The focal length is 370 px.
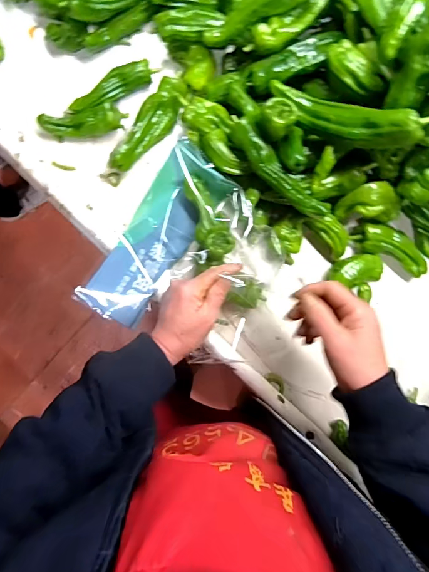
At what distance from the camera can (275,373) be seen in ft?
1.767

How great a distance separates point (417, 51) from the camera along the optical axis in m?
0.379

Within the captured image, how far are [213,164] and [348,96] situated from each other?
0.592 ft

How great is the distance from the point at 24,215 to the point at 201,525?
1260 mm

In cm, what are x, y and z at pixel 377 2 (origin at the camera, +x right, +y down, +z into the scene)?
(17.7, -31.1, 39.2)

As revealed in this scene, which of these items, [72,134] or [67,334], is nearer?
[72,134]

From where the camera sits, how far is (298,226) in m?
0.504

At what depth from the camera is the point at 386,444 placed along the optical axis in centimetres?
35.5

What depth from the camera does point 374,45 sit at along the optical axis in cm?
41.4

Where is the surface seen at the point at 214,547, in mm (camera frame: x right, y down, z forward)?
(-1, 150, 229)

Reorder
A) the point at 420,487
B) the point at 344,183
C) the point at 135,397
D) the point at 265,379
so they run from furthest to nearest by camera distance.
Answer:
the point at 265,379
the point at 344,183
the point at 135,397
the point at 420,487

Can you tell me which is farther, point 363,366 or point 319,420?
point 319,420

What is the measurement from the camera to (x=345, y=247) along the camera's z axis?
52.3 centimetres

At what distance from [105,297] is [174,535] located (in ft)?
0.962

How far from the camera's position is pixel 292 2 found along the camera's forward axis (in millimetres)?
427

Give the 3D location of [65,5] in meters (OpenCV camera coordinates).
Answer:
(-0.195, -0.366, 0.442)

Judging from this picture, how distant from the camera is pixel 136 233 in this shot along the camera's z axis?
49.9cm

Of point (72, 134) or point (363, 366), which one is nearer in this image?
point (363, 366)

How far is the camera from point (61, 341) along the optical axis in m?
1.277

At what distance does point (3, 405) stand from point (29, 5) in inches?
47.35

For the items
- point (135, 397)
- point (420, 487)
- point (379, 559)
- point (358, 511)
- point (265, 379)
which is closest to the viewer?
point (379, 559)

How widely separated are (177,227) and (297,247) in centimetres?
16.6

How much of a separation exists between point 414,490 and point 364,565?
137mm
